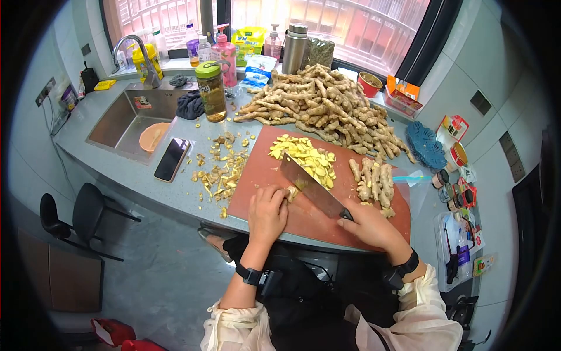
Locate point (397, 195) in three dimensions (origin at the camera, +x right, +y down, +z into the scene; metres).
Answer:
(0.371, 0.077, 0.482)

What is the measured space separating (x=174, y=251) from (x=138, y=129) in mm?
859

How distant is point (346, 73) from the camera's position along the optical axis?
684 mm

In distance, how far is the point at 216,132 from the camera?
21.38 inches

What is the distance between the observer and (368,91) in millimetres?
656

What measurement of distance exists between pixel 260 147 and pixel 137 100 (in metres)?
0.857

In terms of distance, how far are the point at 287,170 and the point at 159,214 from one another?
1215mm

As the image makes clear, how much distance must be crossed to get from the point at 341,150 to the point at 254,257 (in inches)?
15.68

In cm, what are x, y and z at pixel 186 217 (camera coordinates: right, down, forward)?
(-67.8, 32.9, 112.3)

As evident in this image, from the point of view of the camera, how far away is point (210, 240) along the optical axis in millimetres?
849

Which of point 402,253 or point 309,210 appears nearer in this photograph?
point 402,253

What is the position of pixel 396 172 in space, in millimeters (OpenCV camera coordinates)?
(407, 3, 539)

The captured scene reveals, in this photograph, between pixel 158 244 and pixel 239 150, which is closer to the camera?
pixel 239 150

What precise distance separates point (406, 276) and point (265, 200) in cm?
36.2

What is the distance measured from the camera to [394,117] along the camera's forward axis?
0.684m

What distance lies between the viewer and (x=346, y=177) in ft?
1.625

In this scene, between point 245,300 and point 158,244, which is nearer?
point 245,300

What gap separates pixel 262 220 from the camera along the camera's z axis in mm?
372

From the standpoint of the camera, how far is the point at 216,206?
43.1cm

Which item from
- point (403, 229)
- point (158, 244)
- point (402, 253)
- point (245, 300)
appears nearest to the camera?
point (402, 253)

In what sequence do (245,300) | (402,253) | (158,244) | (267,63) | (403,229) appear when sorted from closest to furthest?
1. (402,253)
2. (245,300)
3. (403,229)
4. (267,63)
5. (158,244)

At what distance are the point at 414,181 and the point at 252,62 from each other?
31.38 inches

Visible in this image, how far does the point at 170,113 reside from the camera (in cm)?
79.9
